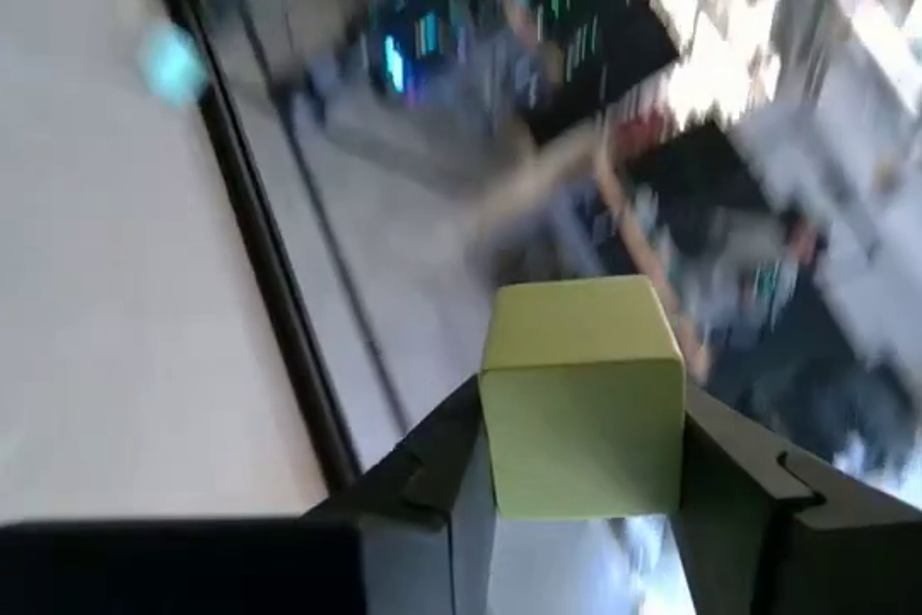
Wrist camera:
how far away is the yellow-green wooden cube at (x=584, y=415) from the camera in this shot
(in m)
I'd say 0.084 metres.
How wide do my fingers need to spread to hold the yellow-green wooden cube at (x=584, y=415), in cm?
That'd be about 3.0 centimetres.
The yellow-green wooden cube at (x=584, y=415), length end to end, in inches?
I'd put the yellow-green wooden cube at (x=584, y=415) at 1.7 inches.
